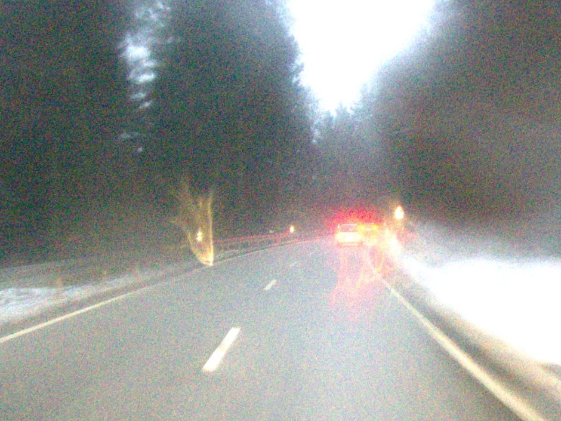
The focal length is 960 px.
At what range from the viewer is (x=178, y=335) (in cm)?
1344

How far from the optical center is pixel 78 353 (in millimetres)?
11310

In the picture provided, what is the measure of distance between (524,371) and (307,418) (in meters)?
3.35

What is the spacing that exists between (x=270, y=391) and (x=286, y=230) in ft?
228

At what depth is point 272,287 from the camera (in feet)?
77.1

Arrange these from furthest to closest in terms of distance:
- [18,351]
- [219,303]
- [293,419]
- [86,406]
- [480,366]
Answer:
1. [219,303]
2. [18,351]
3. [480,366]
4. [86,406]
5. [293,419]

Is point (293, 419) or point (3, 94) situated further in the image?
point (3, 94)

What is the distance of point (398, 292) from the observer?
21.8 meters

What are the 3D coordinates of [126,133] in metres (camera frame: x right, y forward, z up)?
(-6.20, 39.21, 2.96)

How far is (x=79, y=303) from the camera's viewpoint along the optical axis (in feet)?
58.1

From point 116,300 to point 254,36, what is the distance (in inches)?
1844

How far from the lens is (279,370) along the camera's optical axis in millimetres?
10023

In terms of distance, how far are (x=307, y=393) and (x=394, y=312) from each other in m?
8.14

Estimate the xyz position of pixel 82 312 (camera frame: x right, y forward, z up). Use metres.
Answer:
(-3.34, 16.47, -1.65)

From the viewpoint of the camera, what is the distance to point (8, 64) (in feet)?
95.8

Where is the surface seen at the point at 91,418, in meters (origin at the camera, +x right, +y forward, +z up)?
(-1.47, 7.57, -1.55)

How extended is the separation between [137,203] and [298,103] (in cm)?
2068

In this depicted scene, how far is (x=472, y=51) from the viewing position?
112 feet

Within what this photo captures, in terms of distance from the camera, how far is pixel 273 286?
23.7m

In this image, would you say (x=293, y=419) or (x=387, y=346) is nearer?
(x=293, y=419)

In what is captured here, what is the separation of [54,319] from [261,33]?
160ft

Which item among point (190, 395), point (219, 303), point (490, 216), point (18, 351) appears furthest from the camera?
point (490, 216)

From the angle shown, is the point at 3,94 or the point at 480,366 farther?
the point at 3,94
